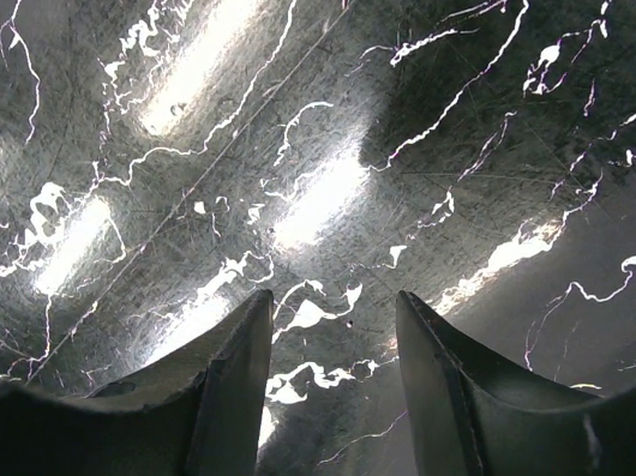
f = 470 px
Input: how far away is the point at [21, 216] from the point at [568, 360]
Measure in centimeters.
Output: Approx. 31.1 cm.
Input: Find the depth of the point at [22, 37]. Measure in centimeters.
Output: Approx. 23.2 cm.
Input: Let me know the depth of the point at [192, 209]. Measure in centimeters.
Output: Approx. 24.7 cm.
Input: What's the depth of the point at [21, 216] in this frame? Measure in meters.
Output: Approx. 0.281 m.
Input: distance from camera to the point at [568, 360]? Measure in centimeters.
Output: Approx. 22.5 cm.
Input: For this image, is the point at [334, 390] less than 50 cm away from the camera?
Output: Yes.
